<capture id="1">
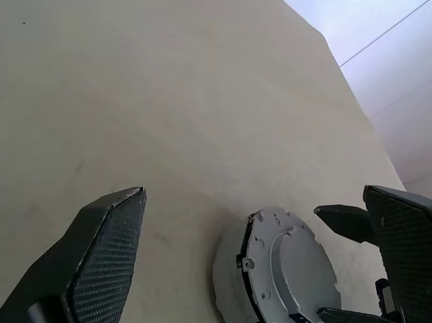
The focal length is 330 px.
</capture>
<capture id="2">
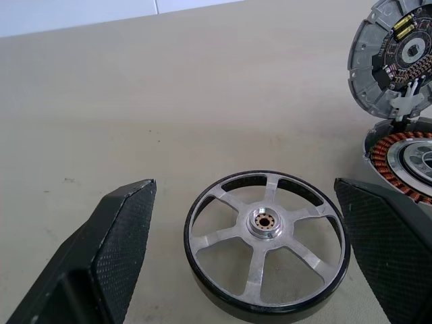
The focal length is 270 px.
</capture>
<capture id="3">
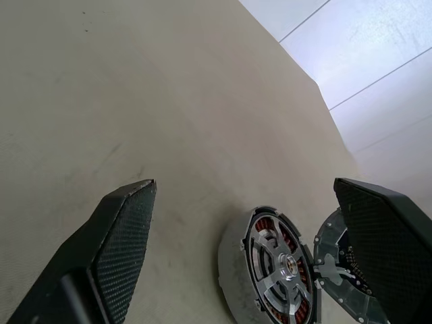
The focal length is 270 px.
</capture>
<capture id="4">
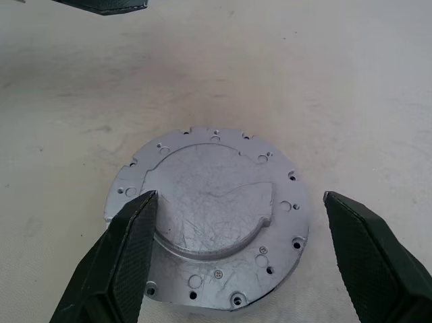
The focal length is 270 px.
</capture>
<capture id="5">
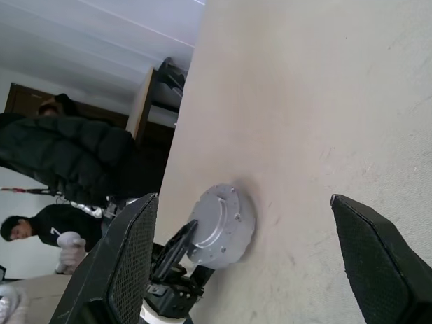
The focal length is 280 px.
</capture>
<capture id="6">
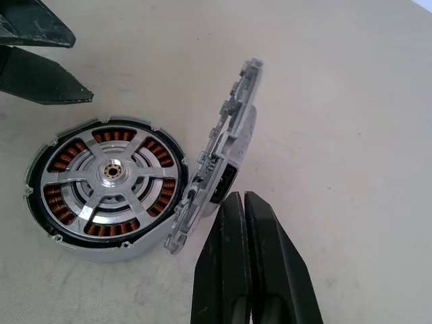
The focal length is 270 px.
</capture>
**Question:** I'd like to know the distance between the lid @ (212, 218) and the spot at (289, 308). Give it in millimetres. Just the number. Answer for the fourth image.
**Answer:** 52

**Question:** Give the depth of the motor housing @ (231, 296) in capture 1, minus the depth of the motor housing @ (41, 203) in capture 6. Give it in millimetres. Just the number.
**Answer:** 33

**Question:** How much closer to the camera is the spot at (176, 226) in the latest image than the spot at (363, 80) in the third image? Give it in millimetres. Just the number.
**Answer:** 796

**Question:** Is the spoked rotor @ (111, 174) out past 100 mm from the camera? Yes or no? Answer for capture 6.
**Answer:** yes

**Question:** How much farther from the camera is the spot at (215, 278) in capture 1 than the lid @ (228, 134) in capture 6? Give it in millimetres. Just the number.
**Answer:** 89

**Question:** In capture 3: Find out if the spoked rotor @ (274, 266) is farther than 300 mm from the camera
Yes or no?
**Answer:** no

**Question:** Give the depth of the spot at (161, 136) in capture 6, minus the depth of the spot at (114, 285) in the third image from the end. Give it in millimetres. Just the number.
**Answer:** 121

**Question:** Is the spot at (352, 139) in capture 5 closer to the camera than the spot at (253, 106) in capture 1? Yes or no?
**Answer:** yes

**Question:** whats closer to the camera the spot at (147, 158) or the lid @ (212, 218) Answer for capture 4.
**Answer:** lid @ (212, 218)

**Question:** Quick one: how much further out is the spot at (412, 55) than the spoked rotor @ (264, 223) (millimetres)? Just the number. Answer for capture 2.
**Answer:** 31

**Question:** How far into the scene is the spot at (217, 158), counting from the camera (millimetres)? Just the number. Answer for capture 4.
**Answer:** 121

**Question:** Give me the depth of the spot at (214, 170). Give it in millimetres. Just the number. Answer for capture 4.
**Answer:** 117

